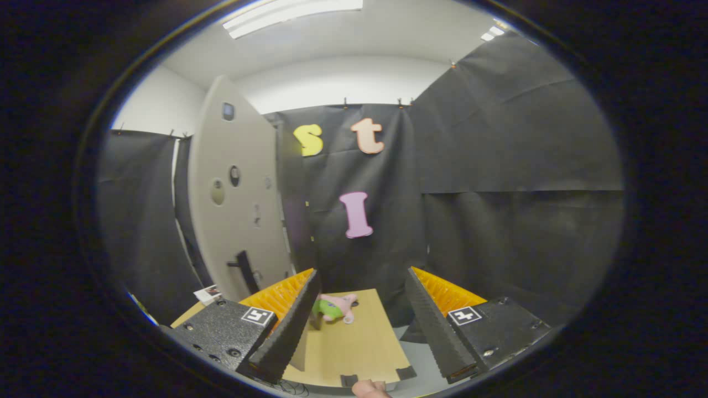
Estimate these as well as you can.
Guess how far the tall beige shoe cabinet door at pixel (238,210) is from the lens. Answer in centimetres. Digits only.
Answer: 33.1
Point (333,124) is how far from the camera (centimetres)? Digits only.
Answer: 117.0
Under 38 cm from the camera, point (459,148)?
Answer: no
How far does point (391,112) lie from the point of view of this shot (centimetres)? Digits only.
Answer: 120.4
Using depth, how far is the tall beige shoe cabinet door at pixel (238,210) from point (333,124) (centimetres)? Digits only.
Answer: 108.4
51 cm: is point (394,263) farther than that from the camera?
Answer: yes
